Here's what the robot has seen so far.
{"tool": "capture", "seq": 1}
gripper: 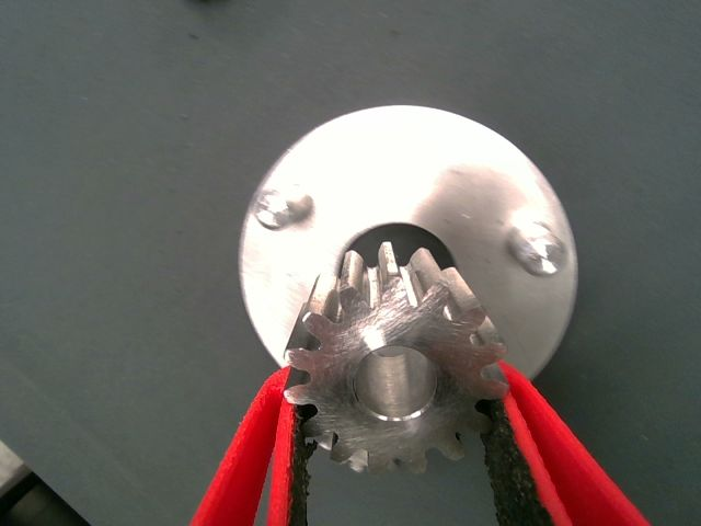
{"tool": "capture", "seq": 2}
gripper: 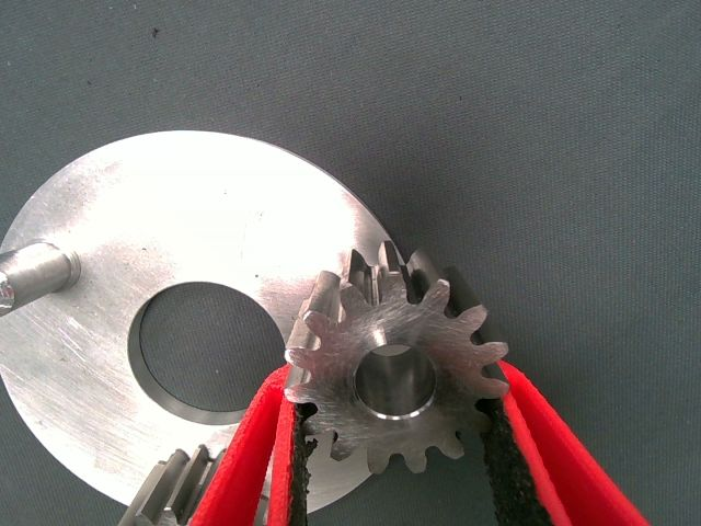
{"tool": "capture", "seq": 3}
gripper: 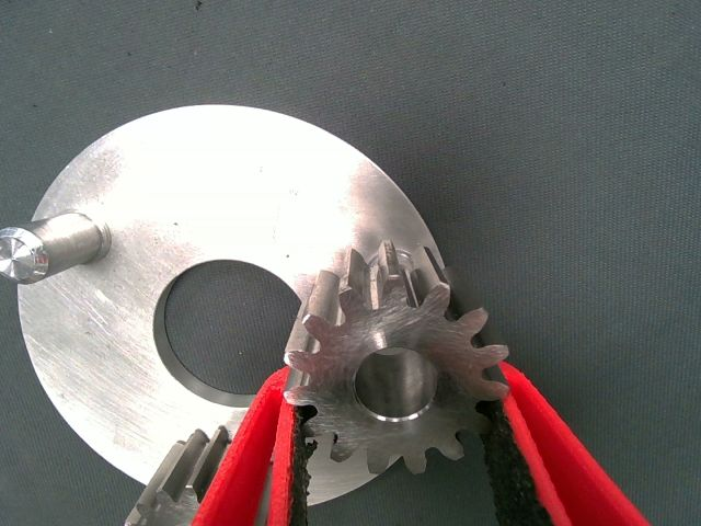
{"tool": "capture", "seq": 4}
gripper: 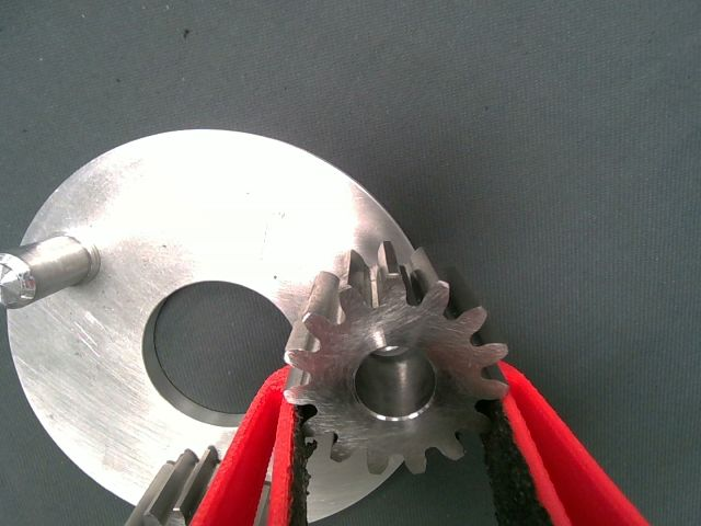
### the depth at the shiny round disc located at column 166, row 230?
4.8 in.

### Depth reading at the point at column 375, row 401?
3.1 in.

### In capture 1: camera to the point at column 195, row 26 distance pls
6.6 in.

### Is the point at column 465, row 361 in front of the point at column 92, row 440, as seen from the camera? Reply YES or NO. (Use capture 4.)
YES.

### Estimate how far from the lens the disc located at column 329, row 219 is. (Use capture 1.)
6.7 in.

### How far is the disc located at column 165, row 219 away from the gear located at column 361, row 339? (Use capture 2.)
3.1 in.

